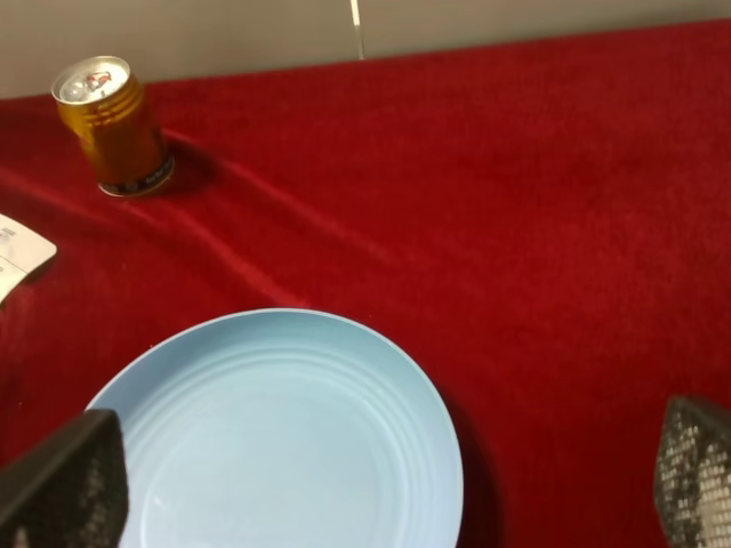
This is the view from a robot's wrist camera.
The surface at (594, 493) lies at roughly 37.0 cm from the camera.
The photo places the surface at (656, 196) at a depth of 49.9 cm.
The surface at (371, 244) lies at roughly 50.0 cm from the camera.
The surface at (575, 494) and the surface at (255, 228) differ in depth, and the closer of them is the surface at (575, 494).
Measured from the camera, the surface at (463, 98) is 59.7 cm away.
The range from the camera to the surface at (655, 426) is 38.9 cm.
The distance from the surface at (255, 228) to the surface at (655, 426) is 30.2 cm.
The estimated distance from the surface at (594, 493) to the surface at (656, 196) is 23.1 cm.
